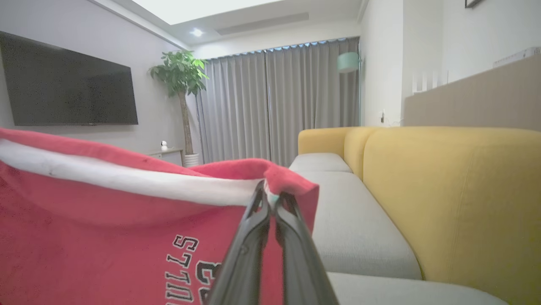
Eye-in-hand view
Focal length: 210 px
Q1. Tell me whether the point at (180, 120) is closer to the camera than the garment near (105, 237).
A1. no

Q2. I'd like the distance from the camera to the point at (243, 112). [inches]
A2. 153.5 inches

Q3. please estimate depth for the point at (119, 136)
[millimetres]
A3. 2493 millimetres

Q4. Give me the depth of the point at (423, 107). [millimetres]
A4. 1275 millimetres

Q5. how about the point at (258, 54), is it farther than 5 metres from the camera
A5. no

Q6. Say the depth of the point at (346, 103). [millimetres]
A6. 3484 millimetres

